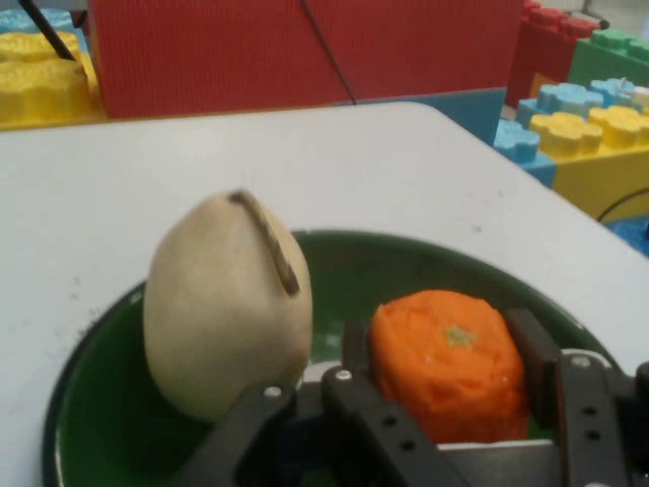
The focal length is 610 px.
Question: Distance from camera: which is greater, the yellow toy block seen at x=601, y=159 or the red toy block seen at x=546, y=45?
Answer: The red toy block.

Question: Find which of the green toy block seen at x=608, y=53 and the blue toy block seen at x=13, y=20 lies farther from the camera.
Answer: The green toy block.

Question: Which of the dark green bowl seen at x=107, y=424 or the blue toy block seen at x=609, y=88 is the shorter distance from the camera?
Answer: The dark green bowl.

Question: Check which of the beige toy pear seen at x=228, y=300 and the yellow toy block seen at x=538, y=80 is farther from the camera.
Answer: The yellow toy block.

